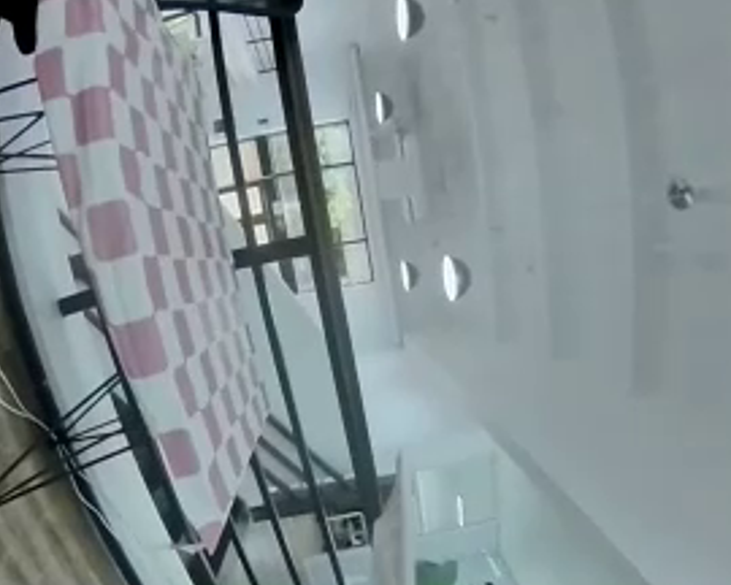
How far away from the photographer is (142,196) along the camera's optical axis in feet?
2.369

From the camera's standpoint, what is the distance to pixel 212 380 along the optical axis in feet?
2.811

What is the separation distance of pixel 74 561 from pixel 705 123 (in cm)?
471.3

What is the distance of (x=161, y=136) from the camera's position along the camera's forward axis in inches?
34.41

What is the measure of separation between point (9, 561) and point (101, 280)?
39.33 inches

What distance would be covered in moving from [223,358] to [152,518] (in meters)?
1.117

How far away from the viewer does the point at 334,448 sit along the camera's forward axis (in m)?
3.226

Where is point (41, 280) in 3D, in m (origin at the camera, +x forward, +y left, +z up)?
(1.289, 1.118, 0.120)

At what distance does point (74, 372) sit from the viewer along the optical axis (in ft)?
4.296

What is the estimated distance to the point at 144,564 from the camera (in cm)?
132.6

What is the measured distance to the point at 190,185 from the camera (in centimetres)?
102.8

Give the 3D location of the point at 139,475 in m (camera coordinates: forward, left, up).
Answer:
(1.535, 1.005, -0.725)

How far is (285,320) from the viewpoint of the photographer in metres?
3.088

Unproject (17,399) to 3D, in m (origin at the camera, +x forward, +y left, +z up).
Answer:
(1.123, 1.164, -0.260)

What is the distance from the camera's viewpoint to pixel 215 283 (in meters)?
1.054

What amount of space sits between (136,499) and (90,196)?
1.389m
